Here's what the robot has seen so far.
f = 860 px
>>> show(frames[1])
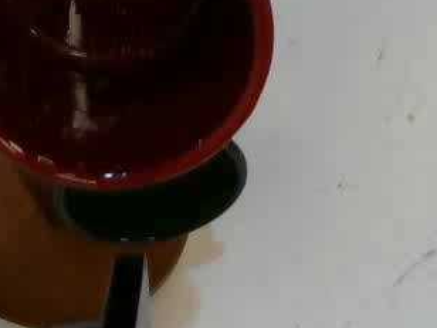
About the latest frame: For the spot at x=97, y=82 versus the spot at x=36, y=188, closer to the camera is the spot at x=97, y=82.
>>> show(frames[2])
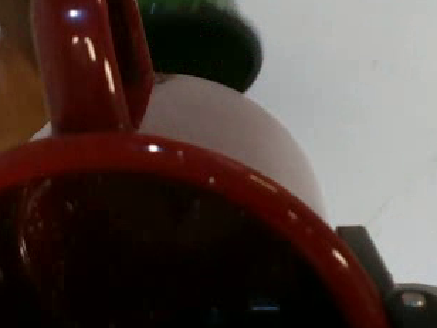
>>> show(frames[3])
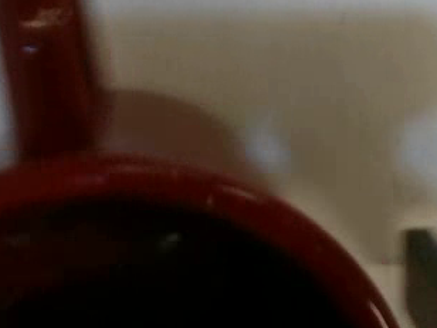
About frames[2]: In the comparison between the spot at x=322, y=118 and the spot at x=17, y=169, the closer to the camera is the spot at x=17, y=169.
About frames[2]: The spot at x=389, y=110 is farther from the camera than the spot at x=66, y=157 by 33 cm.
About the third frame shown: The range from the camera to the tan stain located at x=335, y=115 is 21 cm.
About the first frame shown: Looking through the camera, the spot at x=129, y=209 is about 41 cm away.
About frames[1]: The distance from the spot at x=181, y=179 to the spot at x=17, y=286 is 13 cm.
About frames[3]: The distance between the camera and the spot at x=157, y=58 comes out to 21 cm.
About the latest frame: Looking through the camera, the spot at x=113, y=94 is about 21 cm away.
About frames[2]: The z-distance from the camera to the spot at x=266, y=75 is 48 cm.
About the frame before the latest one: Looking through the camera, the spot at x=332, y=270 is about 13 cm away.
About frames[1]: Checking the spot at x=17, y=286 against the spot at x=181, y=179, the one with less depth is the spot at x=181, y=179.
